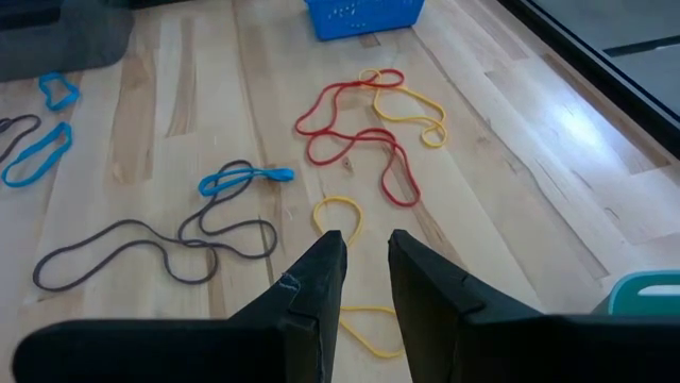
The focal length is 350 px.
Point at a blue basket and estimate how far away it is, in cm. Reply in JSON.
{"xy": [345, 17], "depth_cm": 40.0}
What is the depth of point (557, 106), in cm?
34.0
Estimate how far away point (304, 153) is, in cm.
31.8
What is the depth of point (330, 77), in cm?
38.2
